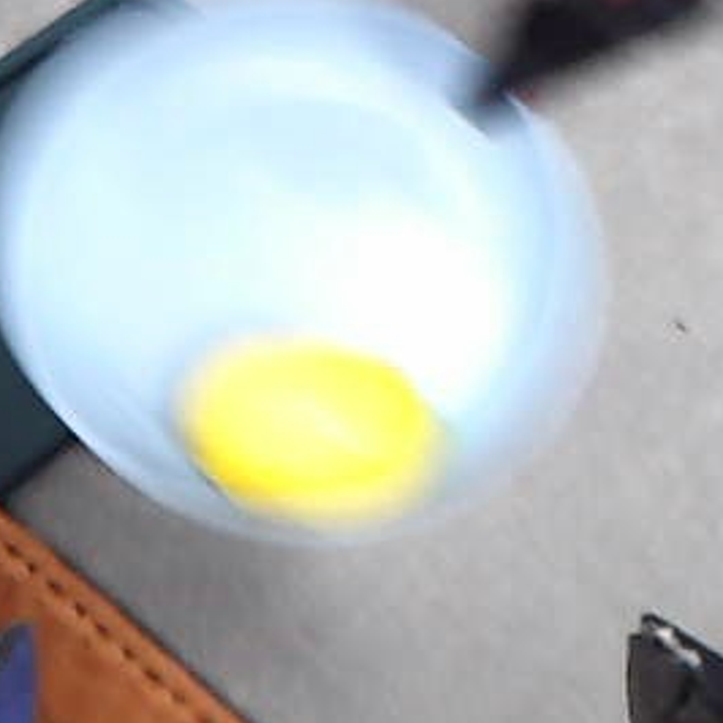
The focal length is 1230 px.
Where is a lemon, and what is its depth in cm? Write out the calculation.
Location: (305, 430)
Edge pixels: (179, 399), (438, 463)
Size in the image = sqrt((438 - 179)**2 + (463 - 399)**2) = 267 px
True size ~ 7.3 cm
Depth = focal length * true size / size in the image = 1230 * 7.3 / 267 = 33.6 cm
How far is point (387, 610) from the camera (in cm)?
47.3
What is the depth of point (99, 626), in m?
0.404
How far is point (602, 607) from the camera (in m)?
0.480
